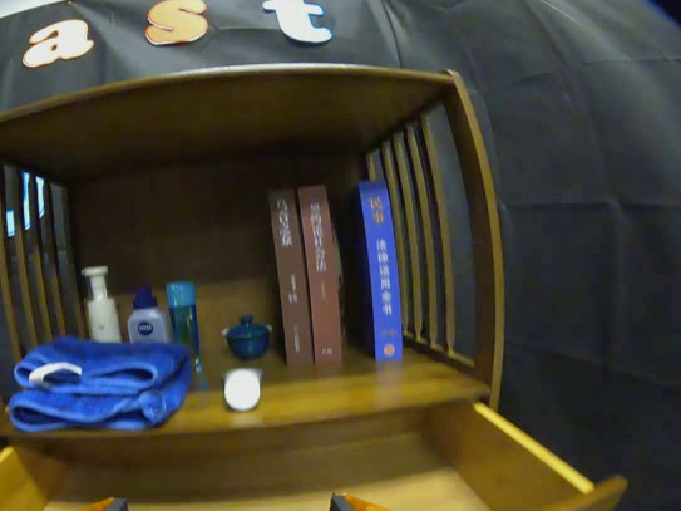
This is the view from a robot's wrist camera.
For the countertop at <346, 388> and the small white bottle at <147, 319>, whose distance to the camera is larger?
The small white bottle

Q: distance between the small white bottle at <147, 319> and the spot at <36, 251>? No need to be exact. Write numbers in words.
Twenty centimetres

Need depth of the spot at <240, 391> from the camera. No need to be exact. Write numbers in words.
Thirty-eight centimetres

